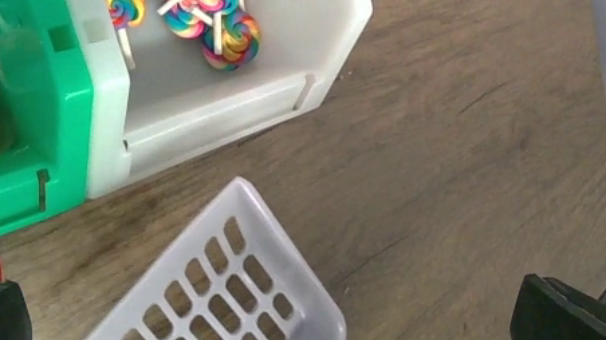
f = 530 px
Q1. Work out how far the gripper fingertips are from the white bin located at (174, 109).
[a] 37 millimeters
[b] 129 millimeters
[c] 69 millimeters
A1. b

